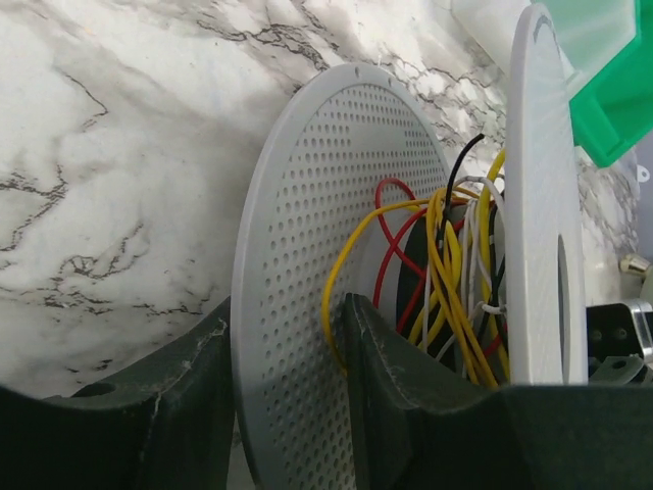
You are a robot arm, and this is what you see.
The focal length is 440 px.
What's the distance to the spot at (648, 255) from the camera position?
~645 mm
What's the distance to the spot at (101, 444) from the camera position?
~49 mm
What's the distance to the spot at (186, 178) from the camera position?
~149 mm
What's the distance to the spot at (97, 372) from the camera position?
~124 mm
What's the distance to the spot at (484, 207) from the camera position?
~160 mm
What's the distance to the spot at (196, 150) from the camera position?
~153 mm
